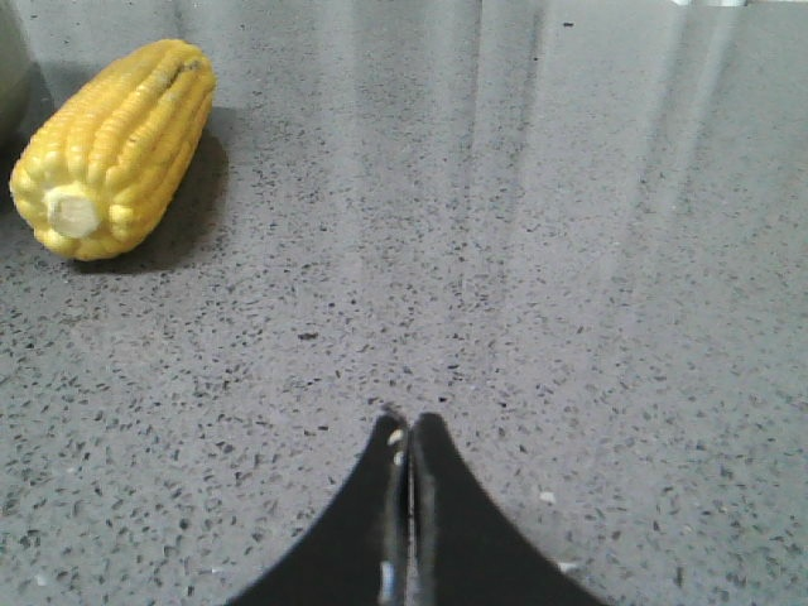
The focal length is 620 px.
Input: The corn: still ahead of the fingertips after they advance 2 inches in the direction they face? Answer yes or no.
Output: yes
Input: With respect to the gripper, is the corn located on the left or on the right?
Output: left
